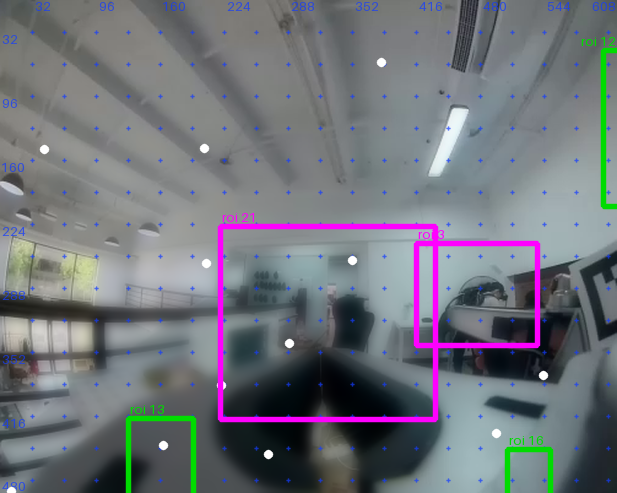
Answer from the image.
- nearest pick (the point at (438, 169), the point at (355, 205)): the point at (438, 169)
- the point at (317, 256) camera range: 539 centimeters
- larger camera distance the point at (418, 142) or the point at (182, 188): the point at (182, 188)
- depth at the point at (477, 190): 275 centimeters
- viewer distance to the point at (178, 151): 296 centimeters
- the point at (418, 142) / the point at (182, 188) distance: 529 centimeters
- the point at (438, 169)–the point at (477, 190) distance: 172 centimeters
